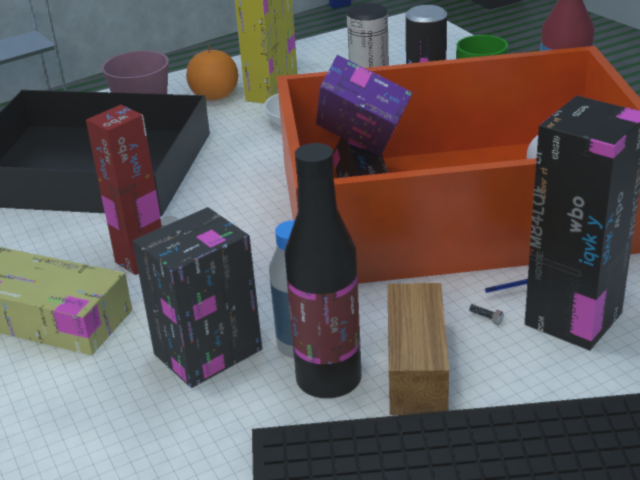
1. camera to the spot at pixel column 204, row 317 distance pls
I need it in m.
approximately 0.883 m
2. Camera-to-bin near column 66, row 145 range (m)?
approximately 1.313 m
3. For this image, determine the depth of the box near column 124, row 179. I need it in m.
approximately 1.005 m
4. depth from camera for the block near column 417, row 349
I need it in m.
approximately 0.861 m
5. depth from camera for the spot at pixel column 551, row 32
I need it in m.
approximately 1.213 m
